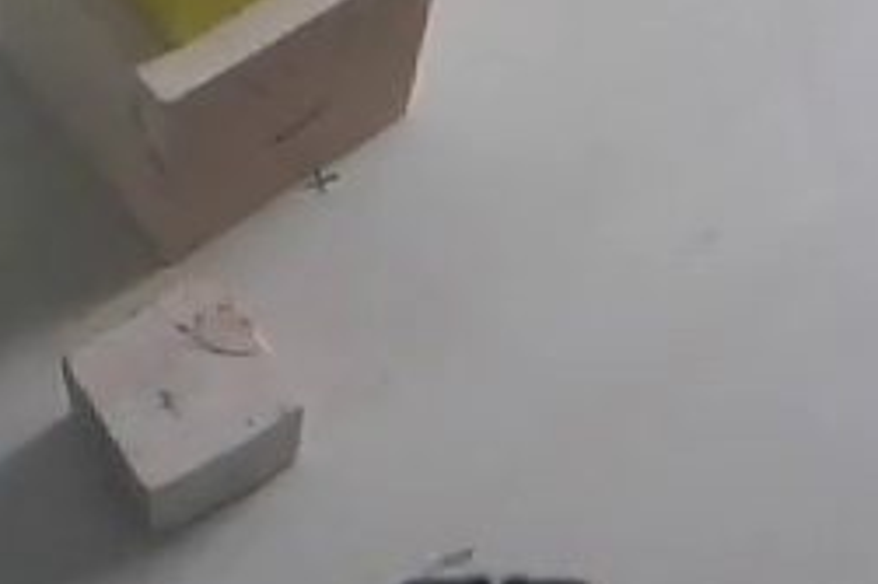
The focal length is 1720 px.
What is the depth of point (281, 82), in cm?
39.6
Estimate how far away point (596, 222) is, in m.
0.461
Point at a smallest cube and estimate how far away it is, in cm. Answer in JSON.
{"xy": [176, 379], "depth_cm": 38.2}
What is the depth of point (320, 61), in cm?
40.2
